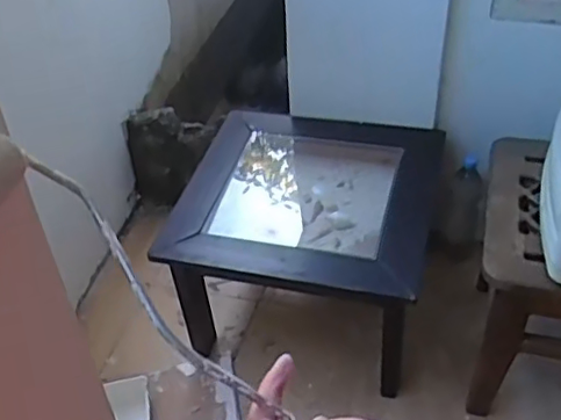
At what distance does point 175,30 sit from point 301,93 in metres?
0.741

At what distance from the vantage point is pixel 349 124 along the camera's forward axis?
178.9 centimetres

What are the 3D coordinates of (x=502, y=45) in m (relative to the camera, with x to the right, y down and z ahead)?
(0.491, -0.364, 1.518)

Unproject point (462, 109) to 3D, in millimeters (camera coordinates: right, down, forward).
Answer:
(435, -240, 1634)

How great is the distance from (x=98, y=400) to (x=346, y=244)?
1019 millimetres

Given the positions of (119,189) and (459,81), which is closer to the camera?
(459,81)

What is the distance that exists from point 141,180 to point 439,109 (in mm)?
939

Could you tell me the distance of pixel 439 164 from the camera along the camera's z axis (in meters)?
1.711

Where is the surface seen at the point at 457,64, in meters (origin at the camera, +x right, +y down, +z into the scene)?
(0.402, -0.332, 1.559)

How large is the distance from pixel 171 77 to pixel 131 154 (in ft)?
1.271

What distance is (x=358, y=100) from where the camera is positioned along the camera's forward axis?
5.620 feet

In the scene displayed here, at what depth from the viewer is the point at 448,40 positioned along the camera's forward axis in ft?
4.981

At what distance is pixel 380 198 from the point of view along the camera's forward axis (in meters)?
1.608

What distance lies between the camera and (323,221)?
1.575m

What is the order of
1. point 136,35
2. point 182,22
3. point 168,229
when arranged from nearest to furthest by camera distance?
point 168,229, point 136,35, point 182,22

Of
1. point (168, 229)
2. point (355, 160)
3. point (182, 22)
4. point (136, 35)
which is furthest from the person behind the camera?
point (182, 22)

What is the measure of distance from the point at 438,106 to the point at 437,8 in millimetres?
247

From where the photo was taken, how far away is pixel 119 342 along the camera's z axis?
1722 millimetres

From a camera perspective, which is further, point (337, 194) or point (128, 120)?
point (128, 120)

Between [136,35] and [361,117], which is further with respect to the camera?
[136,35]

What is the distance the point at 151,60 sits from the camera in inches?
83.31

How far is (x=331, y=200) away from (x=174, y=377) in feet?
1.898

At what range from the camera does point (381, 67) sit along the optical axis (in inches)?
64.49
